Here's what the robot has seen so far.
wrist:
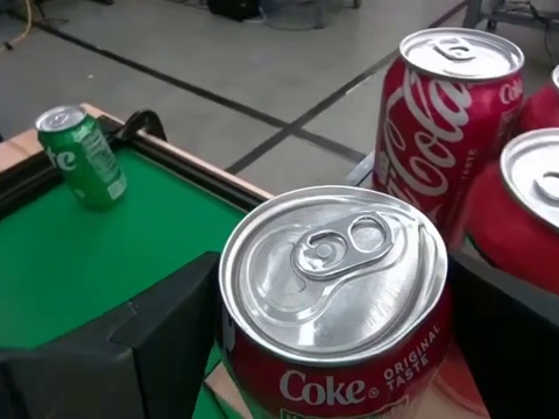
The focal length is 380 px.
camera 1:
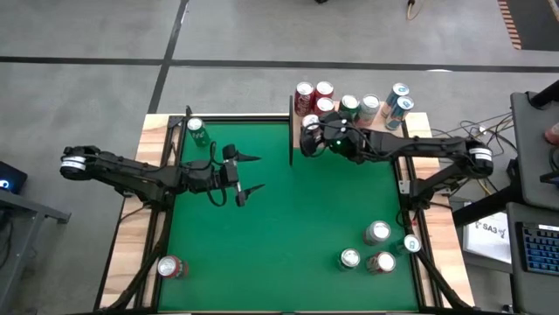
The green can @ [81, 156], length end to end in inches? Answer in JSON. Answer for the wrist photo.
{"result_in": 5.1}
